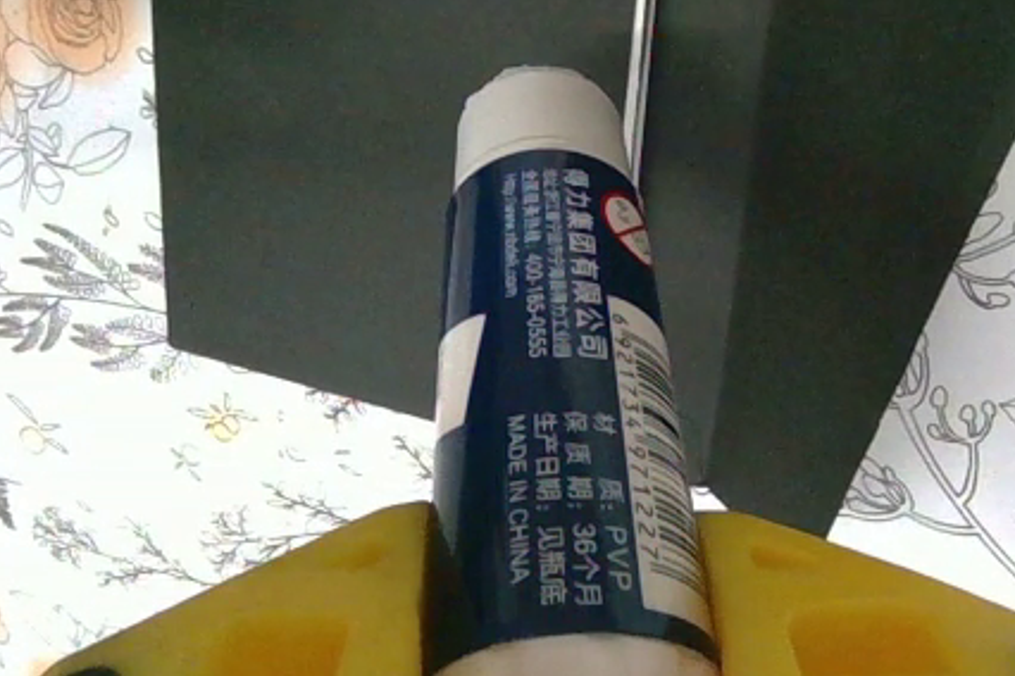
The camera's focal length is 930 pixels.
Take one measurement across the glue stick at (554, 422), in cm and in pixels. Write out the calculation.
Physical span ≈ 2.3 cm
Edge pixels: (437, 422), (677, 422)
Span in pixels = 677 − 437 = 240 px
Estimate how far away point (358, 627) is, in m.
0.07
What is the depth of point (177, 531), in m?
0.23
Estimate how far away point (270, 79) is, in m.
0.18
